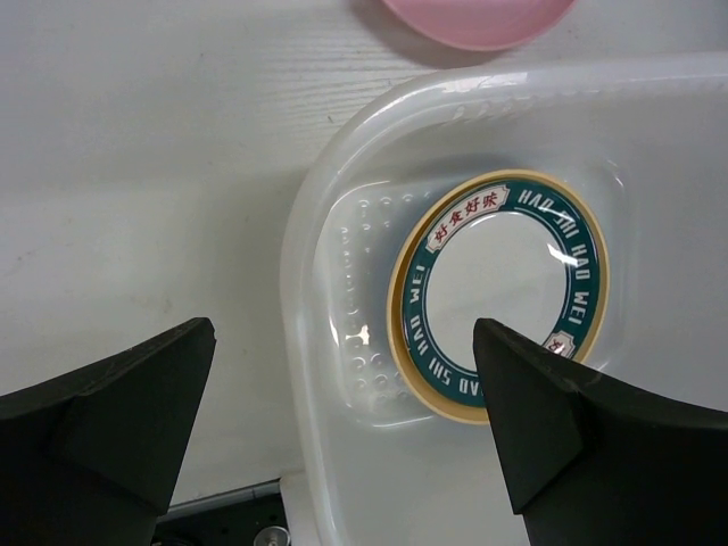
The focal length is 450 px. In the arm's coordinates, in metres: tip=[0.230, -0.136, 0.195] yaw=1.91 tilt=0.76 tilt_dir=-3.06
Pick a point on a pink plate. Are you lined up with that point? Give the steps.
Pink plate: at (476, 25)
Where the gripper would land if it went straight down: (299, 260)
Error right in the image ≈ 0.132 m
Error up in the image ≈ 0.169 m
Image right, in the arm's axes = (cos(yaw), sin(yaw)) = (cos(1.91), sin(1.91)) = (-0.333, 0.943)
Image up, in the arm's axes = (-sin(yaw), cos(yaw)) = (-0.943, -0.333)
Move = error right × image right + error up × image up = 0.132 × (-0.333, 0.943) + 0.169 × (-0.943, -0.333) = (-0.203, 0.068) m
New position = tip + move = (0.230, -0.136) + (-0.203, 0.068) = (0.027, -0.068) m
Distance to move = √((-0.203)² + 0.068²) = 0.214 m
Lined up (within 0.02 m)? 0.214 ≥ 0.02, so no
